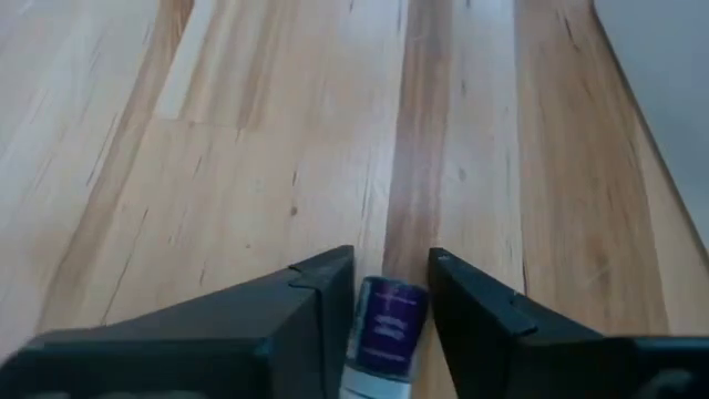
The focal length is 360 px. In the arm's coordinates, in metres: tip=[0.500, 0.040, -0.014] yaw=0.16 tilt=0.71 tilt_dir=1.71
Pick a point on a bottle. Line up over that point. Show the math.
Bottle: at (386, 323)
Where the gripper would land: (395, 261)
Error right in the picture ≈ -0.005 m
Error up in the picture ≈ -0.018 m
Picture right, in the arm's axes = (cos(yaw), sin(yaw)) = (cos(0.16), sin(0.16)) = (0.987, 0.159)
Picture up, in the arm's axes = (-sin(yaw), cos(yaw)) = (-0.159, 0.987)
Move = error right × picture right + error up × picture up = -0.005 × (0.987, 0.159) + (-0.018) × (-0.159, 0.987) = (-0.002, -0.019) m
New position = tip + move = (0.500, 0.040) + (-0.002, -0.019) = (0.498, 0.021) m
Distance to move = √((-0.002)² + (-0.019)²) = 0.019 m
Lined up already (within 0.02 m)? 0.019 < 0.02, so yes
